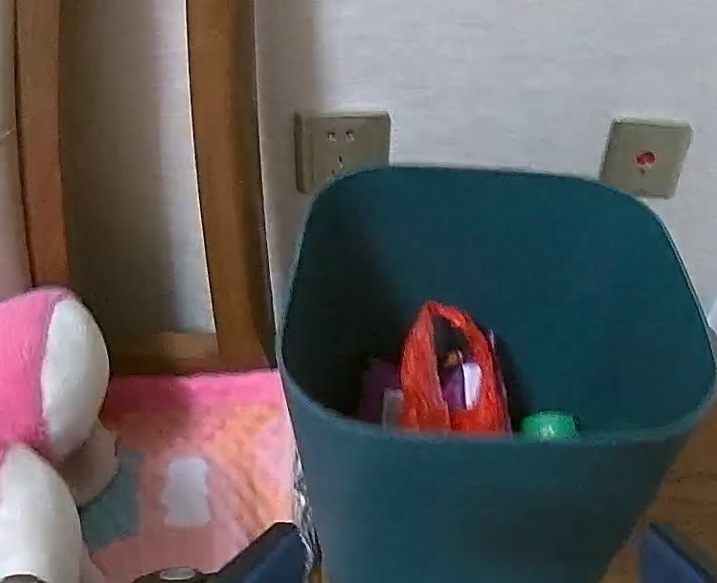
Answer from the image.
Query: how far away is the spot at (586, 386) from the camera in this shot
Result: Looks like 0.478 metres.
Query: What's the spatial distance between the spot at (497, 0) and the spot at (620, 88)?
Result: Approximately 0.140 metres.
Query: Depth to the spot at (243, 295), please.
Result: I'd estimate 0.577 metres.
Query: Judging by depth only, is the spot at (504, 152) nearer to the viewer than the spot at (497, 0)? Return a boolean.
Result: False
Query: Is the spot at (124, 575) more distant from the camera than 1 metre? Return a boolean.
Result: False
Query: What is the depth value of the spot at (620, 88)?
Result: Its depth is about 0.584 metres.
